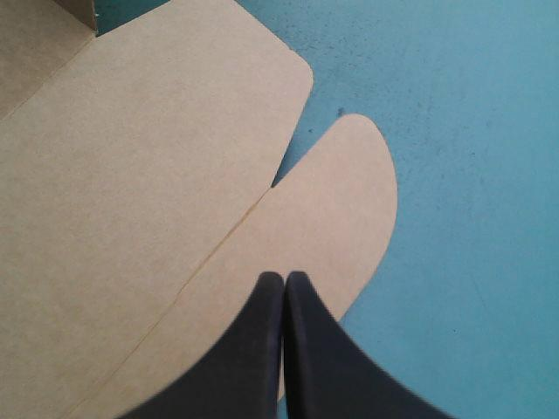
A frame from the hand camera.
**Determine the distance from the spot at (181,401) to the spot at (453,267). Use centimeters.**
Straight line: 34.3 cm.

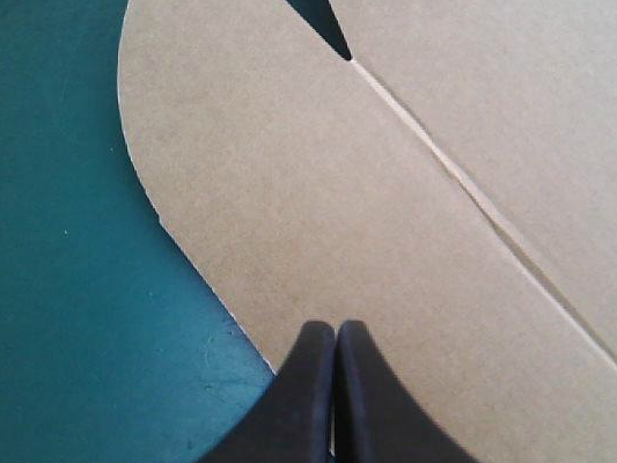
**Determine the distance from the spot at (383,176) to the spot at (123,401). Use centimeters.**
Straight line: 13.3 cm.

